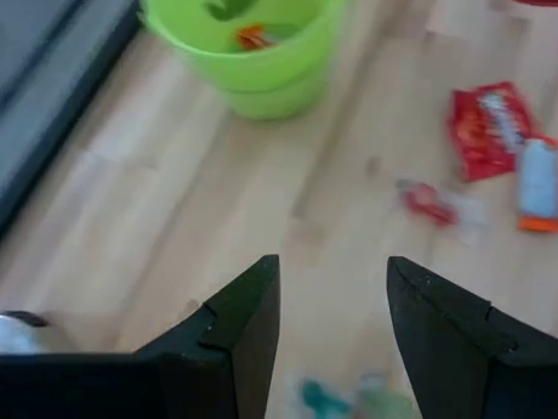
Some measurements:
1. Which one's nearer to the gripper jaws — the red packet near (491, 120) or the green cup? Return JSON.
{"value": "green cup"}
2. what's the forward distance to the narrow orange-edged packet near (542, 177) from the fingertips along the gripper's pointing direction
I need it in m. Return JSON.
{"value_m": 0.200}
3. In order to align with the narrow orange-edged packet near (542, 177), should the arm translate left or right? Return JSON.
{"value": "right"}
